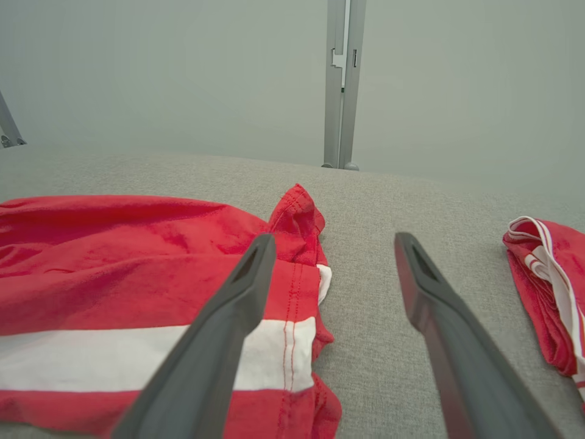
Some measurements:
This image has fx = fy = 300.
Looking through the camera, the red shorts at column 86, row 256 is about 0.231 metres away.
The camera is separated from the spot at pixel column 410, row 148 by 0.716 metres.
From the lens, the spot at pixel column 452, row 413 is about 0.060 metres away.
From where the picture was taken, the spot at pixel column 559, row 231 is about 0.232 metres away.
